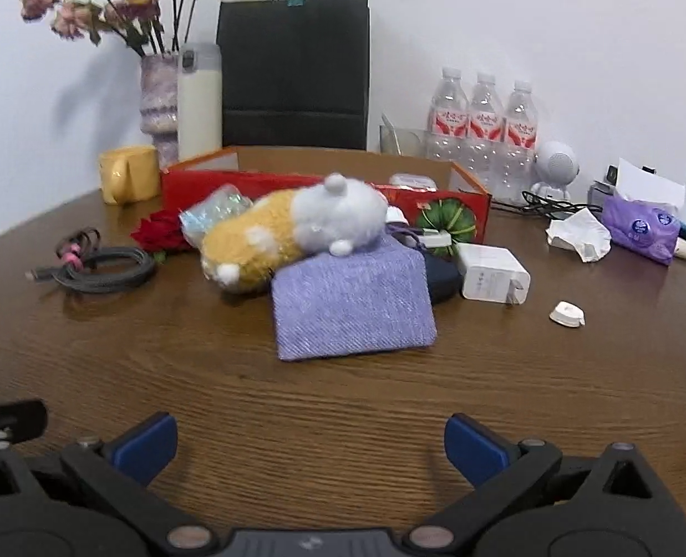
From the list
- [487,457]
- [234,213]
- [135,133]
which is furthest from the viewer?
[135,133]

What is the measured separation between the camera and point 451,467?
169 mm

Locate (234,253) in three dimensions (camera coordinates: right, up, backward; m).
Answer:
(-0.073, 0.018, -0.272)

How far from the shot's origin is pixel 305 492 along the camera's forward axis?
15.3 cm

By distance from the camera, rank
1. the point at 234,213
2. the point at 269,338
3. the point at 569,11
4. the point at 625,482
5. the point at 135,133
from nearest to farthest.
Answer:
the point at 625,482
the point at 269,338
the point at 234,213
the point at 569,11
the point at 135,133

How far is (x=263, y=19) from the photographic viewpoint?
1.857 feet

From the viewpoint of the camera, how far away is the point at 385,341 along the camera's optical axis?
244 millimetres

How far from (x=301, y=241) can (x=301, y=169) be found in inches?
13.05

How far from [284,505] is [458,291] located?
23.5cm

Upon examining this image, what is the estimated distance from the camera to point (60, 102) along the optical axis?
74.0cm

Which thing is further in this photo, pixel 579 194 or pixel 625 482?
pixel 579 194

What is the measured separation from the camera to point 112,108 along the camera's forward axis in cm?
74.3

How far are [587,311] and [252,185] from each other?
33.2 centimetres

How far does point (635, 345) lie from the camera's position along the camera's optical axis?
0.916 feet

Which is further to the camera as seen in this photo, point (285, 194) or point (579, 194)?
point (579, 194)

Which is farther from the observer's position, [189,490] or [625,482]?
[189,490]

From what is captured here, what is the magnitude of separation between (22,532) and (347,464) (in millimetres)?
146

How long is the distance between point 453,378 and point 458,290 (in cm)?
11.6

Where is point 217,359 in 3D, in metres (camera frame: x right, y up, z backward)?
(-0.074, -0.047, -0.231)

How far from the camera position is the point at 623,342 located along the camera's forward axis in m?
0.283

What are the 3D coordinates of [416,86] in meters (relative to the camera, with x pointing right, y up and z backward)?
(0.133, 0.345, -0.674)

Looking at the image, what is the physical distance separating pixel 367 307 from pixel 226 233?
114 millimetres

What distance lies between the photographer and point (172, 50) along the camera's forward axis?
584 mm
